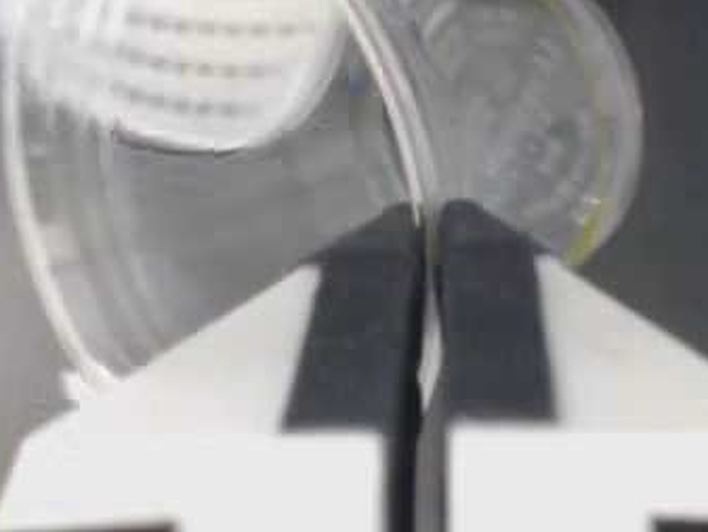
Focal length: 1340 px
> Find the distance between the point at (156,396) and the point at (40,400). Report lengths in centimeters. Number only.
36.9
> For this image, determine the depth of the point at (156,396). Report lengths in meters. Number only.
0.078
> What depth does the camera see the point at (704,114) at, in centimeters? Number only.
24.6
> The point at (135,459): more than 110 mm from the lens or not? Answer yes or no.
No.
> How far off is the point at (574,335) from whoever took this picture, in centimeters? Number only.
8.4
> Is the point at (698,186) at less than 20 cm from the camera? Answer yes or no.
No.
